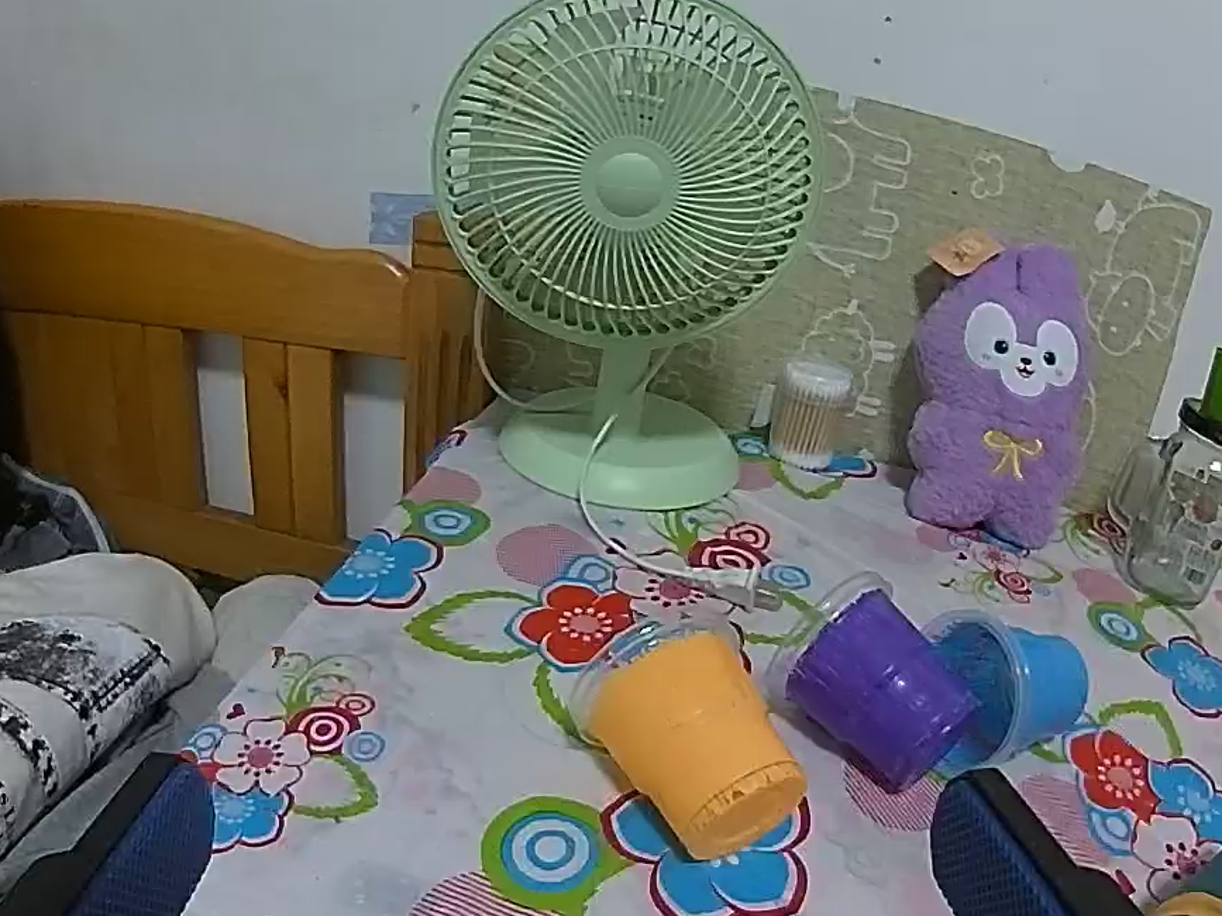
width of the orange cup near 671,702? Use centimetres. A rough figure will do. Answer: around 6 centimetres
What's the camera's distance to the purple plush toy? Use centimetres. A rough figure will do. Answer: around 55 centimetres
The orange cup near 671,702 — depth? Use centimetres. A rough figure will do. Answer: around 32 centimetres
